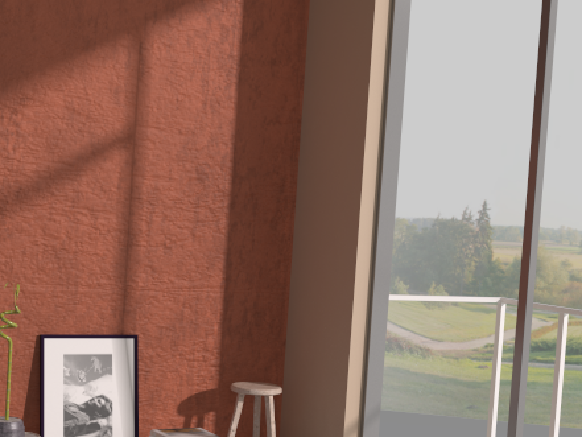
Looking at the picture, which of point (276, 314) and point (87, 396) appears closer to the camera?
point (87, 396)

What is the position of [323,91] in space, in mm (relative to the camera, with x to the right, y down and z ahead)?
(158, -604, 5625)

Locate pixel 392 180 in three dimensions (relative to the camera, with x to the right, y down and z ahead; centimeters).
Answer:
(46, -17, 535)

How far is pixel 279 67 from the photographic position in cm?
572

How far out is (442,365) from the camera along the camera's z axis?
72.3 ft

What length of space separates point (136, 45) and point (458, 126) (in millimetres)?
17111

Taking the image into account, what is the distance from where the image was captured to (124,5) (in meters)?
5.31

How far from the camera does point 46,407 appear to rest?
513 cm

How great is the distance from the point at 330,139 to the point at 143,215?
0.95 metres

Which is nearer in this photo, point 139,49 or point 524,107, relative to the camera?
point 139,49

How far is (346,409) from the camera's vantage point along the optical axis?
17.4 ft

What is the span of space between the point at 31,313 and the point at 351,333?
1.43 m

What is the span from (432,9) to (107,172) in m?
17.5

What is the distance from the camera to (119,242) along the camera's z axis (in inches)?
210

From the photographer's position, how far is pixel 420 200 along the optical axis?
22.1 meters

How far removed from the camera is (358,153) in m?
5.34

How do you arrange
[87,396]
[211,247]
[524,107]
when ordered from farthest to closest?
[524,107], [211,247], [87,396]

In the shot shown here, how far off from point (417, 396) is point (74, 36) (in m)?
17.7

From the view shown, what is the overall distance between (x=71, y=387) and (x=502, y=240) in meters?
17.4

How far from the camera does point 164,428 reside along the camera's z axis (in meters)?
5.49

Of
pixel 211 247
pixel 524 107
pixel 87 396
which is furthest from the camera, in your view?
pixel 524 107

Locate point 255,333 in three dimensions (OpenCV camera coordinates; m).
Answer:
(-0.17, 0.56, 5.72)

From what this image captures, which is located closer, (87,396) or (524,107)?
(87,396)
